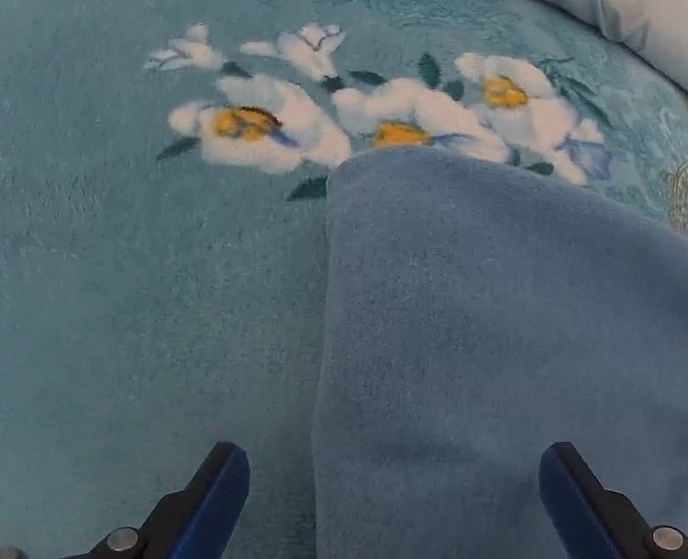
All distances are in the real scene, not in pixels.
Query: what is distance between the spot at pixel x=267, y=541 and the spot at pixel x=479, y=271
Result: ~108 mm
Query: Need to know if the spot at pixel x=479, y=271 is further from the camera than the spot at pixel x=135, y=100.
Result: no
Query: How far into the scene is the spot at pixel x=267, y=541, counting from the camera?
Result: ~124 mm
